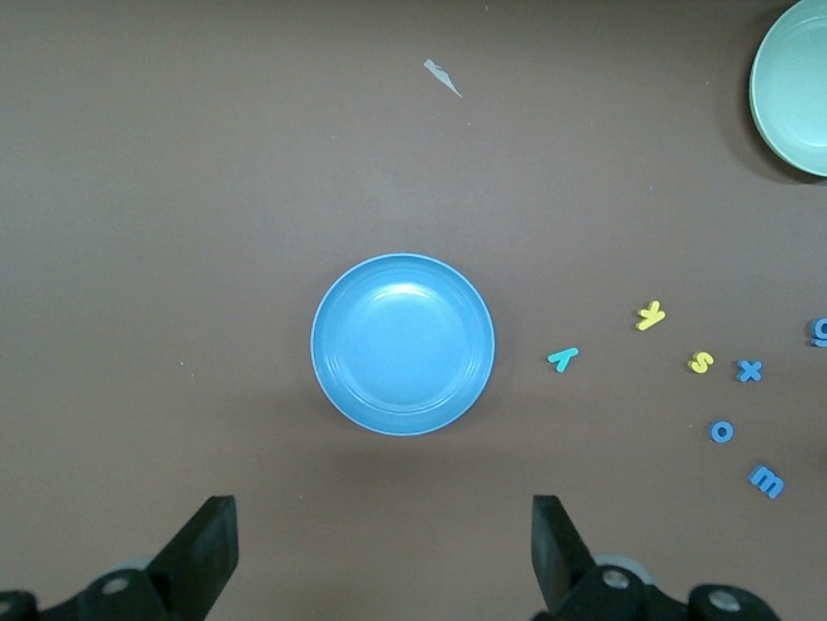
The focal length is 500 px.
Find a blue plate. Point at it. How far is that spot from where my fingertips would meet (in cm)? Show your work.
Where the fingertips would meet: pixel (386, 505), depth ≈ 16.4 cm
Blue plate: pixel (403, 329), depth ≈ 55.7 cm
Ahead = object depth - fingertip depth = 55.7 - 16.4 = 39.3 cm
Right of the fingertips ≈ -0.5 cm
Down from the fingertips ≈ -4.8 cm
Total distance = √(ahead² + right² + down²) = √(39.3² + (-0.5)² + (-4.8)²) = 39.6 cm
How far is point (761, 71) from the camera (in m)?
0.539
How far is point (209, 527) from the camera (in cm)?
13.1
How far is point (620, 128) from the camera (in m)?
0.553
